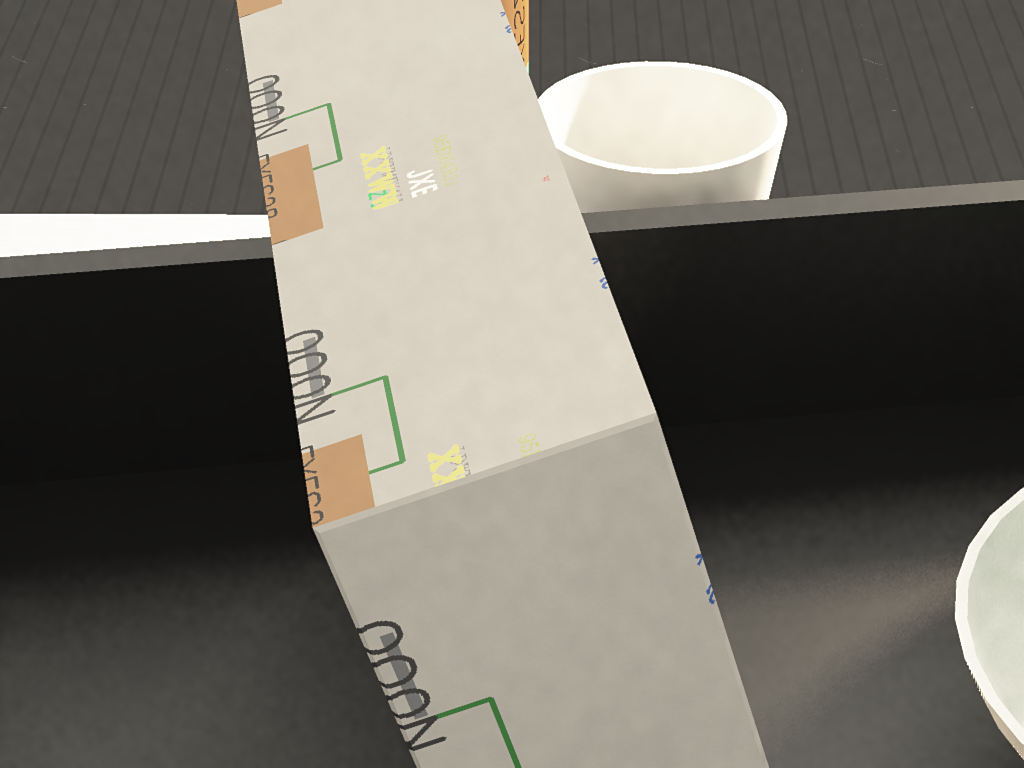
Input: Say how far pixel (871, 328) is from pixel (827, 682).
A. 0.253 m
B. 0.141 m
Output: B
Input: For this image, is pixel (827, 682) less than 1.5 m away from the camera?
A. No
B. Yes
Output: B
Input: I want to know how far pixel (241, 366) is from the camera.
A. 0.717 m
B. 1.553 m
Output: A
Input: Say how far pixel (241, 366) is from pixel (86, 589).
A. 0.083 m
B. 0.123 m
Output: A
Input: What's the depth to pixel (871, 328)?
A. 0.409 m
B. 0.745 m
Output: B
Input: Estimate the distance from the camera to pixel (86, 589).
A. 0.682 m
B. 1.471 m
C. 0.317 m
D. 3.170 m
Output: A
